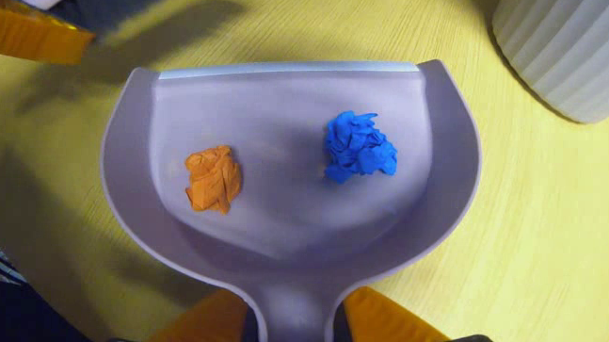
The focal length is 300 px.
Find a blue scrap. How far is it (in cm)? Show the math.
Location: (360, 151)
Endpoints: (324, 147), (392, 145)
Span in the image = √((392 - 324)² + (147 - 145)²) = 68 px
Actual span ≈ 4.0 cm
Distance from the camera = focal length × actual span / span in the image = 300 × 4.0 / 68 = 17.6 cm
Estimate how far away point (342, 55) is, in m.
0.22
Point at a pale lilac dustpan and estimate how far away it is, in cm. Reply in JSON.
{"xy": [314, 236], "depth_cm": 15.8}
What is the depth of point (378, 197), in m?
0.16
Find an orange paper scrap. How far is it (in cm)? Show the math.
Location: (214, 170)
Endpoints: (190, 180), (240, 178)
Span in the image = √((240 - 190)² + (180 - 178)²) = 50 px
Actual span ≈ 2.9 cm
Distance from the camera = focal length × actual span / span in the image = 300 × 2.9 / 50 = 17.4 cm
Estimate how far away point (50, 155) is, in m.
0.20
